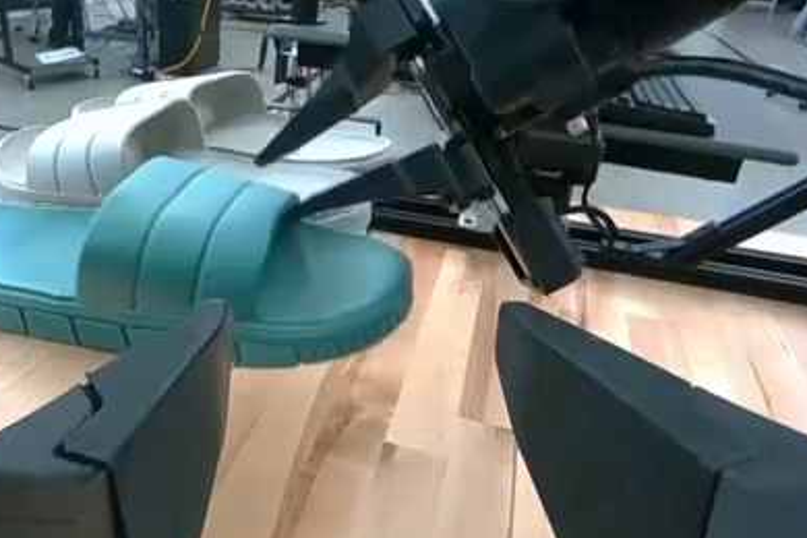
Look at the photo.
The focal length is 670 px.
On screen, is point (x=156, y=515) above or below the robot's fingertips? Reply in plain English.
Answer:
Point (x=156, y=515) appears below the robot's fingertips in the frame.
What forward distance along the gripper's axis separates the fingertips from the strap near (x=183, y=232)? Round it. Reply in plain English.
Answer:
About 17 centimetres.
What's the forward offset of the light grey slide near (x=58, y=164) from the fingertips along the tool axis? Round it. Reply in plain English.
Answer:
Close to 28 centimetres.
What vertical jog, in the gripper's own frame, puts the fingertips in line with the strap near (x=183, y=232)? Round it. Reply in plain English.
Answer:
For the arm to point straight at the strap near (x=183, y=232), its up/down shift in the end effector's frame is 5 centimetres down.
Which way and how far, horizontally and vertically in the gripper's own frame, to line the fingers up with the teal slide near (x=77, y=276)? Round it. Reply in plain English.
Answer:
The alignment correction needed for the teal slide near (x=77, y=276) in the tool frame is 11 centimetres left and 7 centimetres down.
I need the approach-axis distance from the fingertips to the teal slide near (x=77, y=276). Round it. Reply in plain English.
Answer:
Something like 16 centimetres.
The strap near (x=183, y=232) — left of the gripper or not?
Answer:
Yes.
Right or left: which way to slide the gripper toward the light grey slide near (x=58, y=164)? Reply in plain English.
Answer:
Hmm, left.
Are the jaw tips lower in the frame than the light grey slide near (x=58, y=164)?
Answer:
Yes.
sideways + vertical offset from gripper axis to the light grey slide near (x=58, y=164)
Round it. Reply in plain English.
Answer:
To line the gripper up with the light grey slide near (x=58, y=164) in its own frame, it should move 15 centimetres left and 5 centimetres down.
